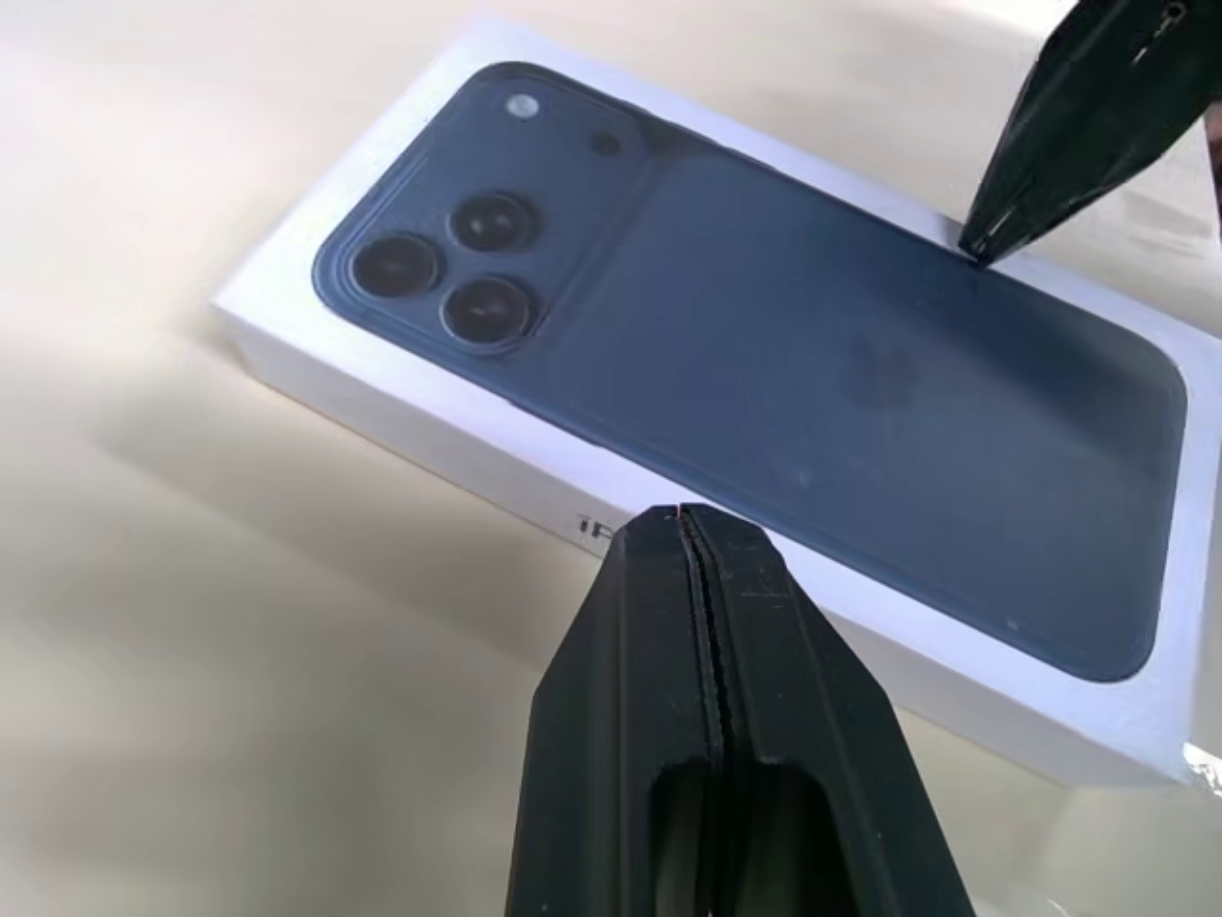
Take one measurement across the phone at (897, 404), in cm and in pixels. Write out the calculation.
True span ≈ 15.2 cm
Edges: (395, 163), (1168, 535)
Apparent span = sqrt((1168 - 395)^2 + (535 - 163)^2) = 858 px
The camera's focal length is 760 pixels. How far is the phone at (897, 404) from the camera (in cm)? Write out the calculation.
Depth = focal length * true span / apparent span = 760 * 15.2 / 858 = 13.5 cm
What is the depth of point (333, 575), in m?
0.129
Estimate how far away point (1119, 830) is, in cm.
13.2
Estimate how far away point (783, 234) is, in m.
0.146
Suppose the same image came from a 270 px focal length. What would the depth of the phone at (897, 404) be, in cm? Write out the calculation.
Depth = focal length * true span / apparent span = 270 * 15.2 / 858 = 4.8 cm
